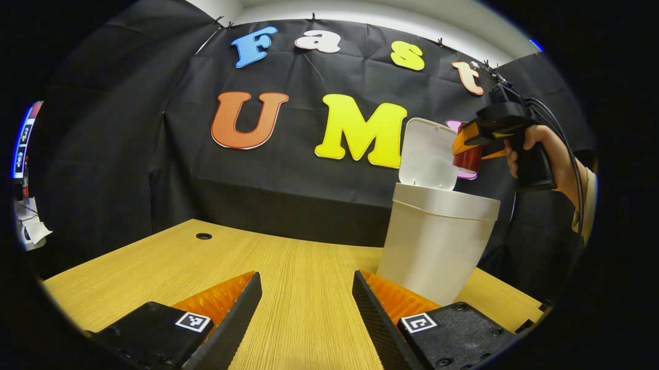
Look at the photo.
Question: nearer the camera? pixel (280, 235) or pixel (344, 313)
Answer: pixel (344, 313)

Question: Work out how far pixel (165, 296) is from the camera's viewpoint. Answer in cm. Digits only.
Answer: 18

Question: Estimate how far pixel (165, 296) lies from pixel (423, 245) in the physical scene. Answer in cm. Digits only.
Answer: 44

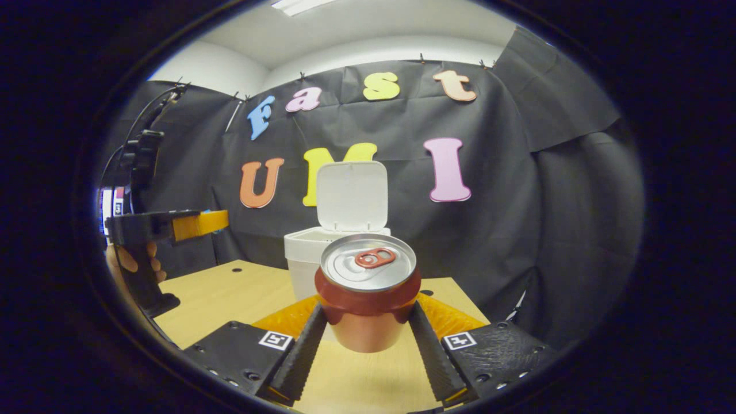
Question: Work out how far pixel (380, 138) is from the camera's viewpoint. Answer in cm. Digits only.
Answer: 76

Question: Estimate how far pixel (380, 138) lies from pixel (388, 122) in the physical scene. Answer in cm. Digits only.
Answer: 11

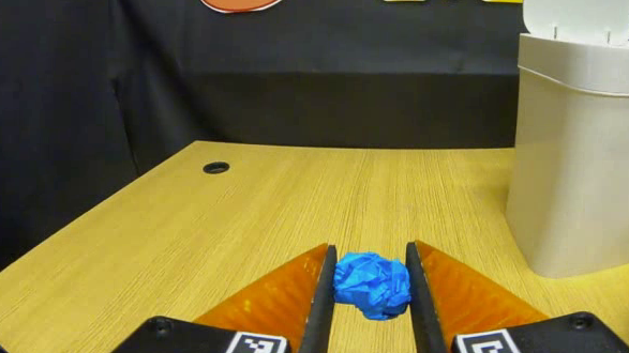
Question: Work out how far pixel (282, 147) is from the camera's viewpoint. Answer in cm. Digits only.
Answer: 70

Question: Estimate how far pixel (222, 324) lies from pixel (237, 113) in the physical scene. Answer in cm. Digits only.
Answer: 66

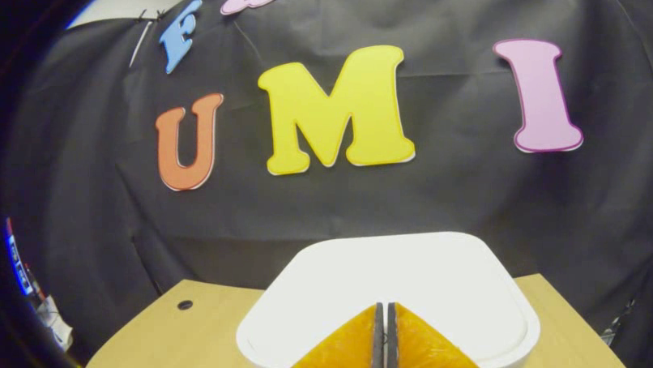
Question: Work out how far pixel (375, 263) is from the camera's viewpoint. Answer in cm. Digits only.
Answer: 26

Question: Estimate how far pixel (313, 181) lies from pixel (529, 337) in the physical scene. Answer in cm. Digits only.
Answer: 54

